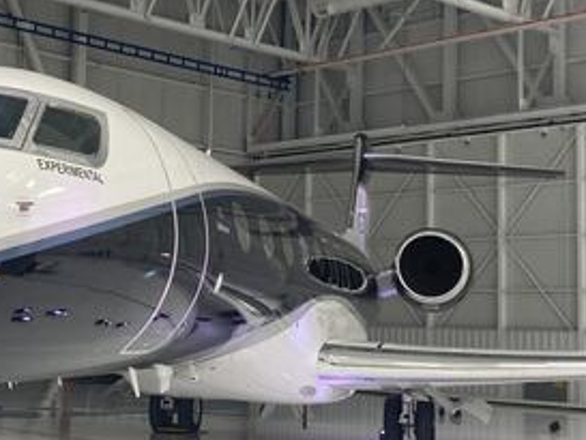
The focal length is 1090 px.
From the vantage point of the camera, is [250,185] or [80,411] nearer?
[250,185]

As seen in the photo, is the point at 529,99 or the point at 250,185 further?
the point at 529,99

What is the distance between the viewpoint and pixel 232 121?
30.7 m

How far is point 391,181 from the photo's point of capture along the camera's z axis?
1106 inches

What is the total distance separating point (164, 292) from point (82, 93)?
61.5 inches

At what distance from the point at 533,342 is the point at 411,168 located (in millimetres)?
9265

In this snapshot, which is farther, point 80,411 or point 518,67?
point 518,67

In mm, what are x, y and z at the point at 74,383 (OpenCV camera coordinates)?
(-4855, 3626, 23898)

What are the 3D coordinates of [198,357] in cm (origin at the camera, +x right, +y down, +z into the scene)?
(-88, 127, 1009)

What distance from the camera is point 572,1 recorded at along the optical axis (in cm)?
2550

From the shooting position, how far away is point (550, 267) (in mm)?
24663

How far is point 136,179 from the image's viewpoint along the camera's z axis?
738 centimetres

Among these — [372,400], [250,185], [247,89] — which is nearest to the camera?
[250,185]

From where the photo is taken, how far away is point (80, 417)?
1677 cm

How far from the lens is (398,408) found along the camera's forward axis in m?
14.1

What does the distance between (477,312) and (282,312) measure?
15469 mm

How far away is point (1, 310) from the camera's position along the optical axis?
5901 millimetres

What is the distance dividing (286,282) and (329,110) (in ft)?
64.5

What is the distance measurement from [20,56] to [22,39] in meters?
0.41

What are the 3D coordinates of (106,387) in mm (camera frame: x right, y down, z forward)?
(-4147, 3723, 23997)

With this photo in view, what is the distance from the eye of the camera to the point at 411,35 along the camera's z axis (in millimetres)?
28629

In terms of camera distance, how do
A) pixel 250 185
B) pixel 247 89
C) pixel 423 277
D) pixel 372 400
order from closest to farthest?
pixel 250 185 < pixel 423 277 < pixel 372 400 < pixel 247 89

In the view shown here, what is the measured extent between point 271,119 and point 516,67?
26.0ft
